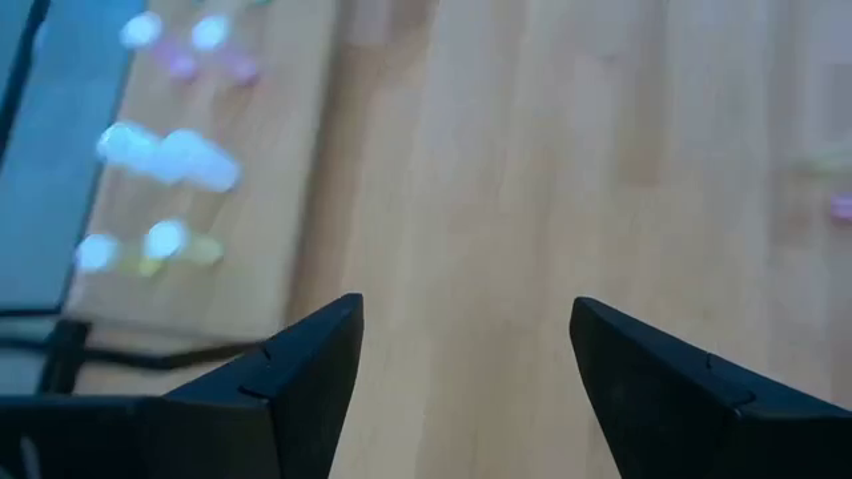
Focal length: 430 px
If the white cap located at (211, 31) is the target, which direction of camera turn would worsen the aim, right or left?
right

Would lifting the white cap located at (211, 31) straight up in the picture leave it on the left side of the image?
yes

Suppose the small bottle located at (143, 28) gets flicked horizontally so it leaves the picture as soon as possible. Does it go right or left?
left

